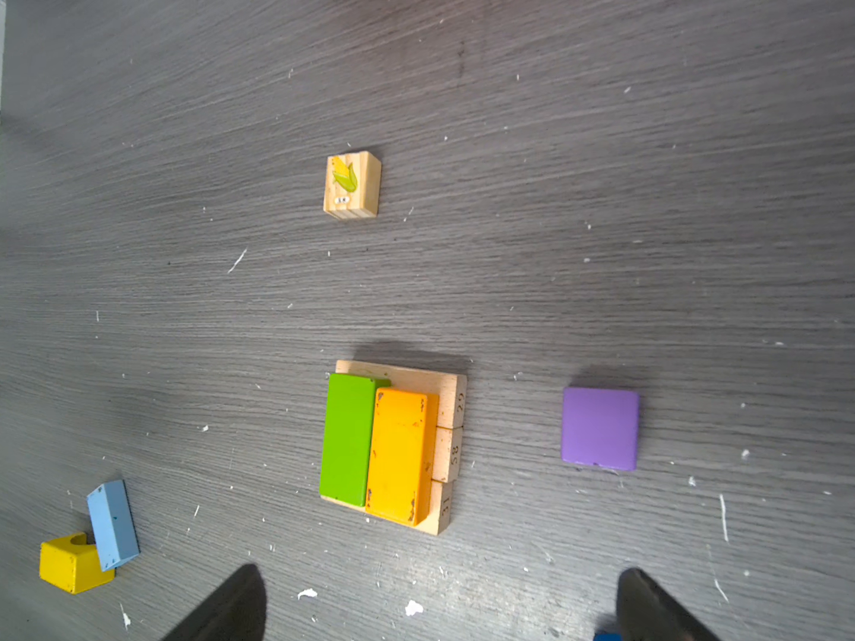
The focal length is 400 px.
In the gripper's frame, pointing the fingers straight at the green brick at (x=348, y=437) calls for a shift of 5 centimetres to the left and 4 centimetres down.
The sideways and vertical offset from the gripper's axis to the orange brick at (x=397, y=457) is 2 centimetres to the left and 4 centimetres down.
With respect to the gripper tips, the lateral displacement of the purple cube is 7 centimetres to the right.
